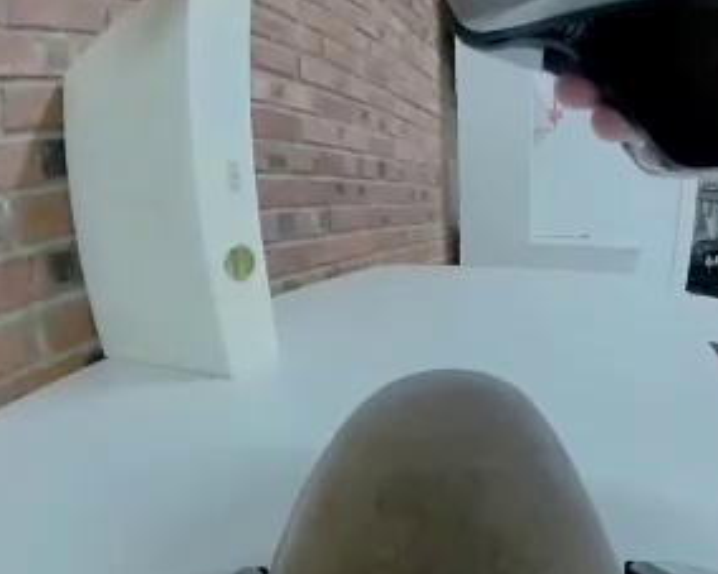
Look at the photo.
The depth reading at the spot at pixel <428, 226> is 122.6 cm.
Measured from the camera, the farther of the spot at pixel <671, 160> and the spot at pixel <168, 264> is the spot at pixel <168, 264>.
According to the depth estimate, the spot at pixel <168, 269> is 32.0 cm from the camera.
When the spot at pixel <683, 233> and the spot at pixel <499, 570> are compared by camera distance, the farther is the spot at pixel <683, 233>.
